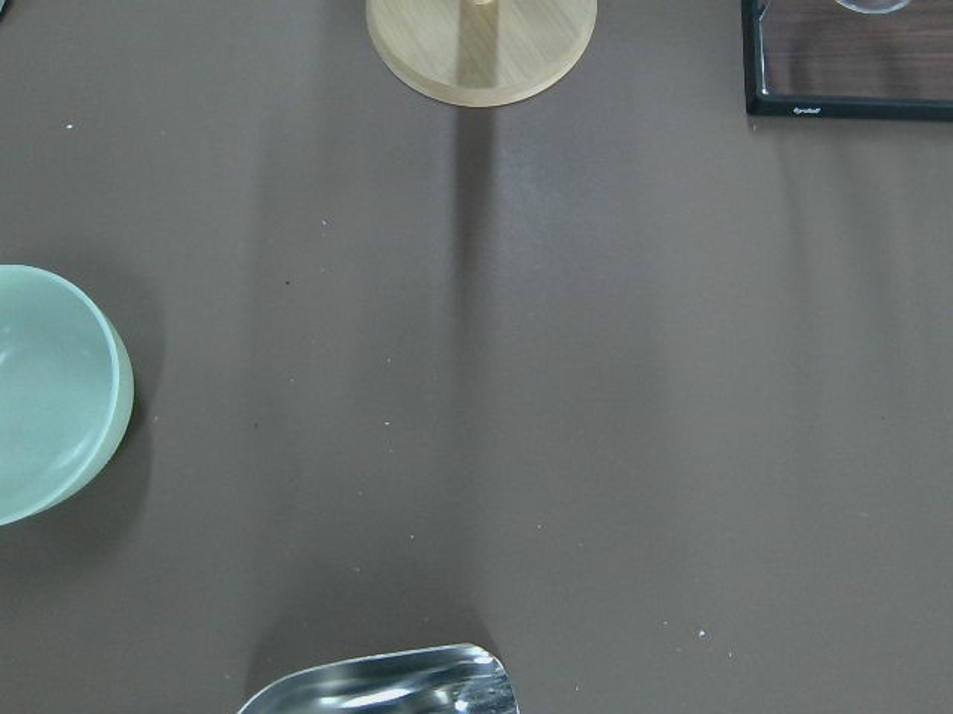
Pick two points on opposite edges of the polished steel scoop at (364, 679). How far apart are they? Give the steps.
Actual size ≈ 11.3 cm
Opposite edges: (280, 679), (508, 679)
Size in the image = 508 − 280 = 228 px
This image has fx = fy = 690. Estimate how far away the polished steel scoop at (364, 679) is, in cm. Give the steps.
Depth = focal length × actual size / size in the image = 690 × 11.3 / 228 = 34.2 cm
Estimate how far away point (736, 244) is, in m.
0.417
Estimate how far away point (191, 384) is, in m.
0.403
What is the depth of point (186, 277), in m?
0.419
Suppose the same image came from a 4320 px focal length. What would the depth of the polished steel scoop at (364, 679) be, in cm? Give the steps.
Depth = focal length × actual size / size in the image = 4320 × 11.3 / 228 = 214.1 cm
